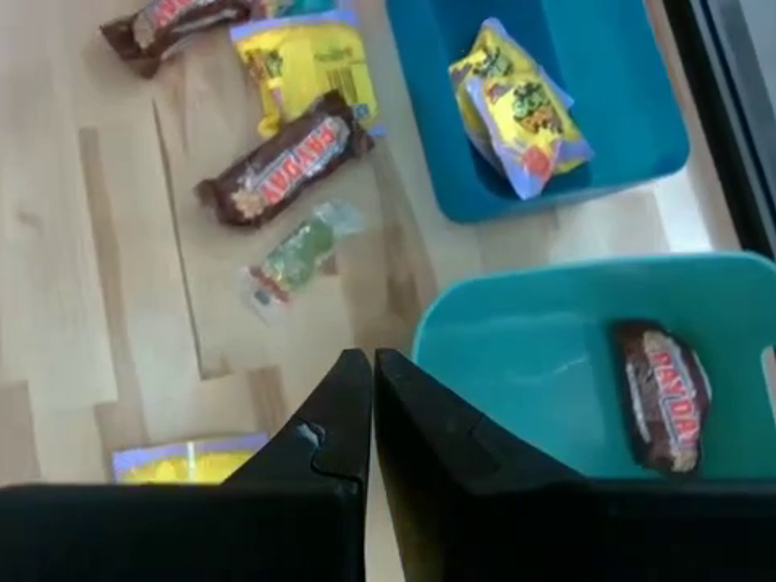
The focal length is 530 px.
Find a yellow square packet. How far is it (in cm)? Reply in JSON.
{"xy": [299, 50], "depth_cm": 31.1}
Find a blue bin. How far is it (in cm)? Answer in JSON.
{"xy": [587, 37], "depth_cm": 32.8}
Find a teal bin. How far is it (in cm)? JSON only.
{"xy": [513, 341], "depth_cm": 31.1}
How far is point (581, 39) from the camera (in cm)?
33.2
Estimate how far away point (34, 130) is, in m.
0.295
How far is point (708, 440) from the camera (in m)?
0.298
